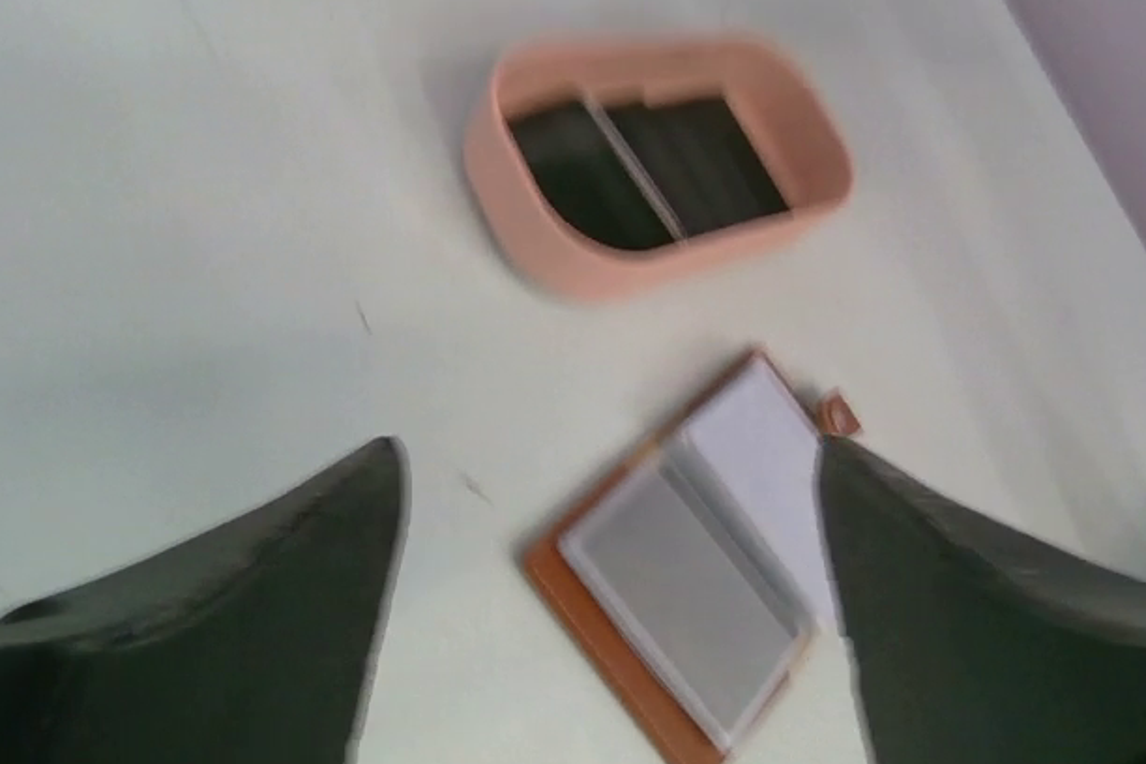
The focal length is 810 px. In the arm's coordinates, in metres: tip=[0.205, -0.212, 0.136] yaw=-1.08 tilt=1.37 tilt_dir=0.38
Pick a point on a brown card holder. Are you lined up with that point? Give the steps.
Brown card holder: pixel (693, 755)
Going straight down, the gripper lands at: (404, 581)
Offset right in the picture: about 0.104 m
Offset up in the picture: about -0.049 m
Picture right, in the arm's axes = (cos(yaw), sin(yaw)) = (cos(-1.08), sin(-1.08)) = (0.471, -0.882)
Picture up, in the arm's axes = (-sin(yaw), cos(yaw)) = (0.882, 0.471)
Move = offset right * picture right + offset up * picture up = 0.104 * (0.471, -0.882) + (-0.049) * (0.882, 0.471) = (0.006, -0.115) m
Target = tip + move = (0.205, -0.212) + (0.006, -0.115) = (0.211, -0.327) m
Length of the move = sqrt(0.006^2 + (-0.115)^2) = 0.115 m
Lined up (within 0.02 m)? 0.115 >= 0.02, so no
